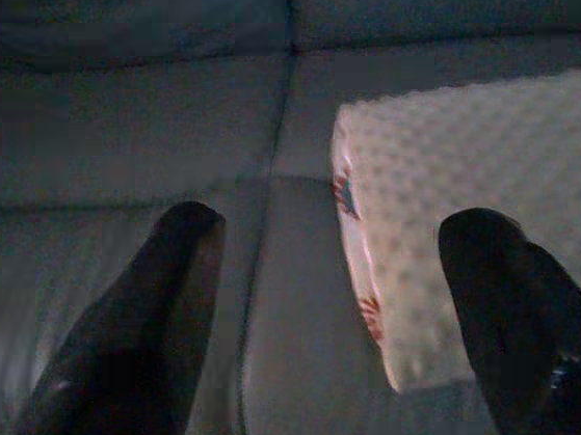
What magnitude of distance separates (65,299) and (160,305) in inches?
12.81

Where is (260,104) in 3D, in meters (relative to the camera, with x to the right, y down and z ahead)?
(-0.036, -0.137, 0.506)

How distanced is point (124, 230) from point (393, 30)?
17.15 inches

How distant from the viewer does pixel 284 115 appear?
0.486 meters

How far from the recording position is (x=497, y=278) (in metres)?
0.076

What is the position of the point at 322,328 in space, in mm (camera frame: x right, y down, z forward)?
(23, 77, 296)

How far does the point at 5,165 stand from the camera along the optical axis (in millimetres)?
473

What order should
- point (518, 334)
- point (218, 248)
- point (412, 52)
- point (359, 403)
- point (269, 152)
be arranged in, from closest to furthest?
point (518, 334)
point (218, 248)
point (359, 403)
point (269, 152)
point (412, 52)

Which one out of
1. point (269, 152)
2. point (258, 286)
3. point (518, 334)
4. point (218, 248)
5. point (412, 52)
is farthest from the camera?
point (412, 52)

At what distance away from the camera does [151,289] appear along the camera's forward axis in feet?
0.220

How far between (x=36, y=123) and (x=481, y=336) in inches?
23.05

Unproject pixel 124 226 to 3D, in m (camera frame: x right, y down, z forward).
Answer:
(-0.154, 0.008, 0.395)

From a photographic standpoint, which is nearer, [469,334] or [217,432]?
[469,334]

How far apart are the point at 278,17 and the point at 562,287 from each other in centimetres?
60.9

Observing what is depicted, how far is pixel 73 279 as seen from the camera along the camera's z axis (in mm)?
355

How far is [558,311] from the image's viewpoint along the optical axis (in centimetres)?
6.4

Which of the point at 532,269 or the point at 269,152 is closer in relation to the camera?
the point at 532,269

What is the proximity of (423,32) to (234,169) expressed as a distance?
338 millimetres

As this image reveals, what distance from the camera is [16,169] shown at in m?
0.467

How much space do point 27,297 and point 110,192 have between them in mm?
126

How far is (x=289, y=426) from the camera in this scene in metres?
0.275

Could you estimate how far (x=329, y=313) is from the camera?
0.301 m

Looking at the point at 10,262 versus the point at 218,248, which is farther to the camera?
the point at 10,262
